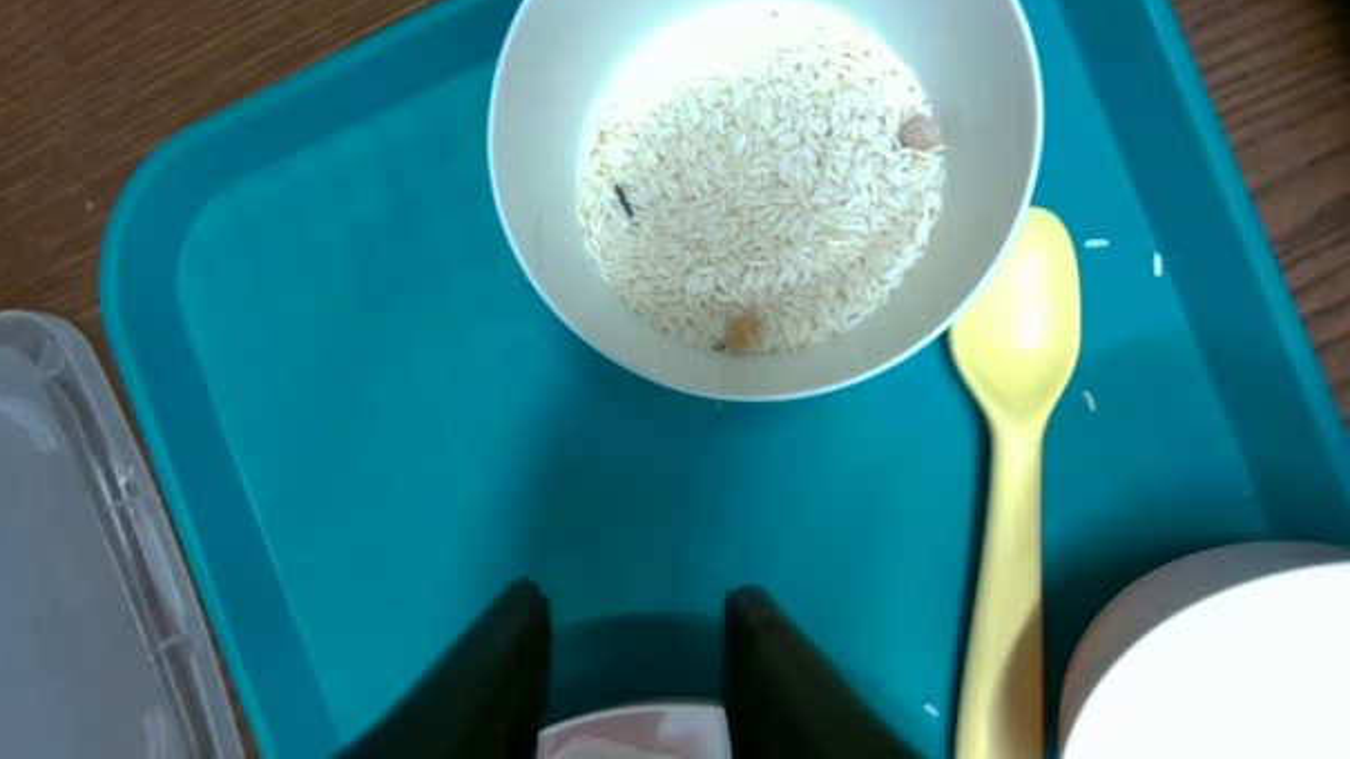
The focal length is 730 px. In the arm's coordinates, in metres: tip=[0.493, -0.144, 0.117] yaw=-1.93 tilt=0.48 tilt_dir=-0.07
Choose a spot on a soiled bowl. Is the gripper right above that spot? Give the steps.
Soiled bowl: pixel (936, 1)
Going straight down, the gripper lands at: (693, 476)
Gap right in the image ≈ 0.058 m
Gap up in the image ≈ 0.116 m
Image right, in the arm's axes = (cos(yaw), sin(yaw)) = (cos(-1.93), sin(-1.93)) = (-0.352, -0.936)
Image up, in the arm's axes = (-sin(yaw), cos(yaw)) = (0.936, -0.352)
Move = gap right * image right + gap up * image up = 0.058 * (-0.352, -0.936) + 0.116 * (0.936, -0.352) = (0.088, -0.095) m
Target = tip + move = (0.493, -0.144) + (0.088, -0.095) = (0.581, -0.239) m
Distance to move = sqrt(0.088^2 + (-0.095)^2) = 0.129 m
Lined up (within 0.02 m)? 0.129 >= 0.02, so no
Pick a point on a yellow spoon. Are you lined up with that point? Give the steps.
Yellow spoon: pixel (1016, 335)
Going straight down, the gripper lands at: (693, 476)
Gap right in the image ≈ 0.083 m
Gap up in the image ≈ 0.040 m
Image right, in the arm's axes = (cos(yaw), sin(yaw)) = (cos(-1.93), sin(-1.93)) = (-0.352, -0.936)
Image up, in the arm's axes = (-sin(yaw), cos(yaw)) = (0.936, -0.352)
Move = gap right * image right + gap up * image up = 0.083 * (-0.352, -0.936) + 0.040 * (0.936, -0.352) = (0.008, -0.092) m
Target = tip + move = (0.493, -0.144) + (0.008, -0.092) = (0.501, -0.236) m
Distance to move = sqrt(0.008^2 + (-0.092)^2) = 0.092 m
Lined up (within 0.02 m)? 0.092 >= 0.02, so no
